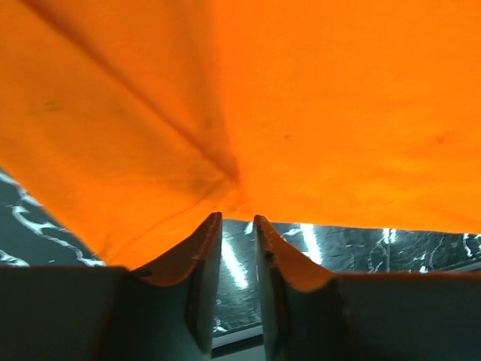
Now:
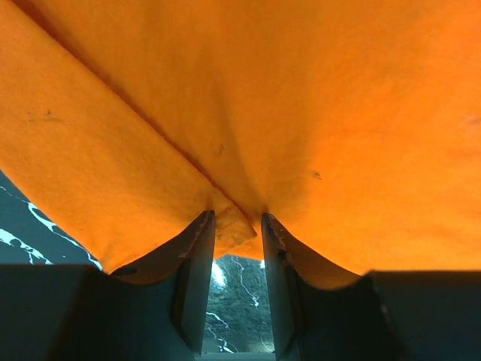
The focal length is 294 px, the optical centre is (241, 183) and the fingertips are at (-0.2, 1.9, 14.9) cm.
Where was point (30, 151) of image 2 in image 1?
[30, 144]
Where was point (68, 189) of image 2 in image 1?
[67, 180]
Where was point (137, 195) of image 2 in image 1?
[135, 175]
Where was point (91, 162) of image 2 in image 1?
[91, 147]
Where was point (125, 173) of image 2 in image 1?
[124, 154]
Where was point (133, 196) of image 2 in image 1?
[132, 177]
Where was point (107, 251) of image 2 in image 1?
[106, 241]
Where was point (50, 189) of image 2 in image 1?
[50, 182]
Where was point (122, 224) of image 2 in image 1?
[120, 208]
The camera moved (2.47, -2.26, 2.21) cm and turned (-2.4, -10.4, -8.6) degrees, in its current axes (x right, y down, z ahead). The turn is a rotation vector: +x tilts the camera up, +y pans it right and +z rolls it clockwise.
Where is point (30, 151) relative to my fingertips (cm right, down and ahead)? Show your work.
Same point in image 1: (30, 144)
Lens distortion: small
Corrected for the turn = (30, 144) rotated by (2.4, 10.4, 8.6) degrees = (109, 111)
Shift in x = 109 - 30 = 79 px
Pixels from centre = 109 - 241 = -132 px
Depth = (focal length · move right - pixels from centre · move ahead) / shift = (294 · 2.47 - (-132) · 2.21) / 79 = (726.18 - (-291.72)) / 79 = 1017.9 / 79 = 12.9 cm
Right of the camera = (x - centre x) · depth / focal length = (30 - 241) · 12.9 / 294 = -9.3 cm
Down from the camera = (y - centre y) · depth / focal length = (151 - 183) · 12.9 / 294 = -1.4 cm
From the fingertips = (right, down, depth) - fingertips = (-9.3, -1.4, 12.9) - (-0.2, 1.9, 14.9) = (-9.1, -3.3, -2.0) cm
Between the fingers? no
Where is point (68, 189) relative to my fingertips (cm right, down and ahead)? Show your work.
Same point in image 1: (67, 180)
Lens distortion: small
Corrected for the turn = (67, 180) rotated by (2.4, 10.4, 8.6) degrees = (135, 148)
Shift in x = 135 - 68 = 67 px
Pixels from centre = 135 - 241 = -106 px
Depth = (focal length · move right - pixels from centre · move ahead) / shift = (294 · 2.47 - (-106) · 2.21) / 67 = (726.18 - (-234.26)) / 67 = 960.44 / 67 = 14.3 cm
Right of the camera = (x - centre x) · depth / focal length = (68 - 241) · 14.3 / 294 = -8.4 cm
Down from the camera = (y - centre y) · depth / focal length = (189 - 183) · 14.3 / 294 = 0.3 cm
From the fingertips = (right, down, depth) - fingertips = (-8.4, 0.3, 14.3) - (-0.2, 1.9, 14.9) = (-8.2, -1.6, -0.6) cm
Between the fingers? no
